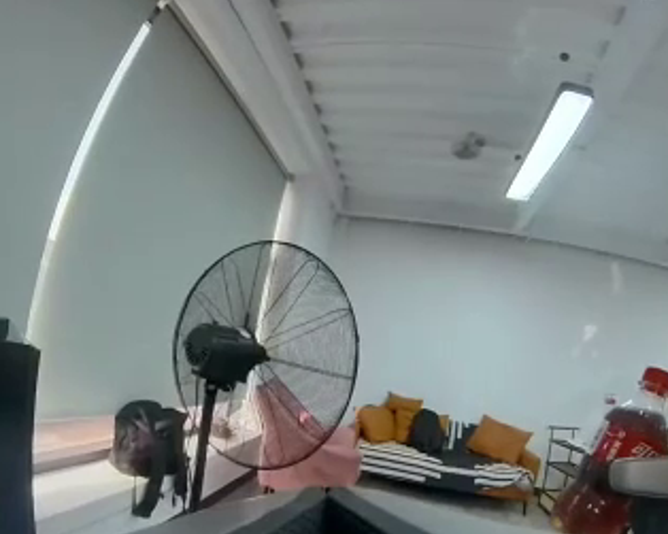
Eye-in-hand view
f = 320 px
Looking at this photo, what's the depth of the standing fan at (264, 356)? I need it in m. Round it. Digits only.
1.0

Identify the one closer to the camera: the surface at (222, 160) or the sofa at (439, 441).
surface at (222, 160)

Estimate the camera's range to the surface at (532, 518). I need it in m. Round it. Digits only.
1.9

the depth at the surface at (326, 115)? I need it in m. Round it. Digits only.
2.6

What's the length of the vector from the sofa at (439, 441) to the standing fan at (264, 356)? I need it in m. Round it. Digits only.
2.4

